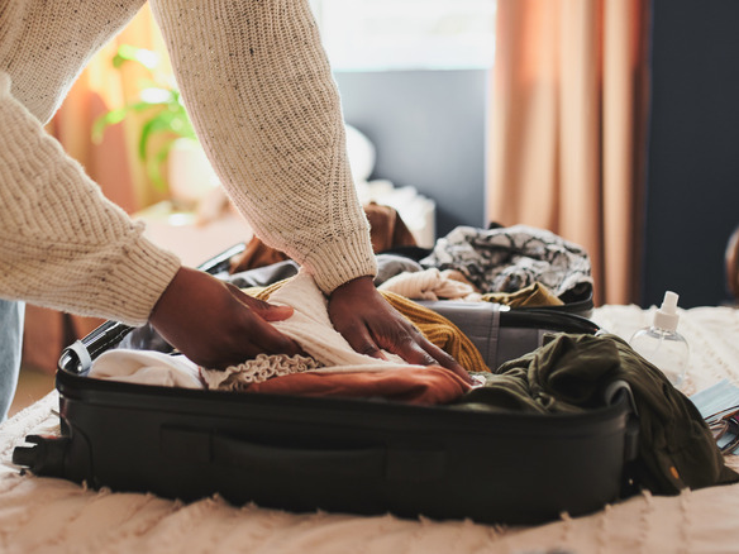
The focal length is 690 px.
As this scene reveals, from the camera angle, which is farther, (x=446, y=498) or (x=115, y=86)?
(x=115, y=86)

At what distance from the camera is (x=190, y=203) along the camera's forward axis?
7.93 feet

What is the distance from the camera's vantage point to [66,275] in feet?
1.98

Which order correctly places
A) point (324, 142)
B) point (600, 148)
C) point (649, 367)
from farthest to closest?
point (600, 148) > point (324, 142) > point (649, 367)

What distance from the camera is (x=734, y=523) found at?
59 cm

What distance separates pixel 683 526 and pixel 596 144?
1.91 meters

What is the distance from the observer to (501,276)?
1.17 metres

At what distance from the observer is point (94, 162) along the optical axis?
104 inches

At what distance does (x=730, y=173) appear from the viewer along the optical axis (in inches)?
96.1

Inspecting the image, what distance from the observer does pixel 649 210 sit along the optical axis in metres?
2.51

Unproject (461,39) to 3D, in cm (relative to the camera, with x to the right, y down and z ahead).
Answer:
(34, -89, 260)

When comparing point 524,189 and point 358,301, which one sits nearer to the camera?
point 358,301

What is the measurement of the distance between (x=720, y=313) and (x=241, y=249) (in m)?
0.89

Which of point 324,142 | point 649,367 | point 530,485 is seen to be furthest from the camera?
point 324,142

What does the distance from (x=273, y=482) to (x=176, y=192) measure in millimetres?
1900

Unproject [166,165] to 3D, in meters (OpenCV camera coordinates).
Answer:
(-0.76, -0.42, 2.56)

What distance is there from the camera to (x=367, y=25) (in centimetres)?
267

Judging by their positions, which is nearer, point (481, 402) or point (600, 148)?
point (481, 402)

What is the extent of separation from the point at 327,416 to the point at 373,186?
2.07 meters

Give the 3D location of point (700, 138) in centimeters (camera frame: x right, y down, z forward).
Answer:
(114, -48, 243)

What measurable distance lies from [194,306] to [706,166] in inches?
89.8

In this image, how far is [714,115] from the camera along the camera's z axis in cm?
241

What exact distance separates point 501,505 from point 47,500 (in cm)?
40
